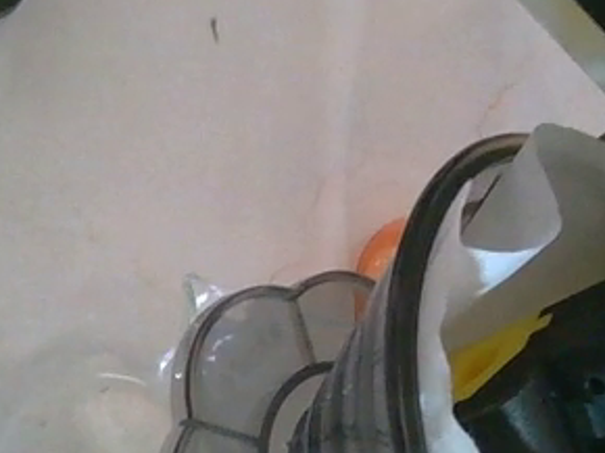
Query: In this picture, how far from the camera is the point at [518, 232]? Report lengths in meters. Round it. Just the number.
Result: 0.13
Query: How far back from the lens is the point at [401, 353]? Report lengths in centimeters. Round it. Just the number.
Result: 11
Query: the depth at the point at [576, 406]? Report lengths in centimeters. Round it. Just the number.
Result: 12
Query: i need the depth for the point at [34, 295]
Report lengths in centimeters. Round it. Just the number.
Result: 28
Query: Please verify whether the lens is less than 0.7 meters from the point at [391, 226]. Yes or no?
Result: Yes
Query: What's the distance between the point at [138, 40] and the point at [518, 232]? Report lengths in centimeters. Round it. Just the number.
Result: 24
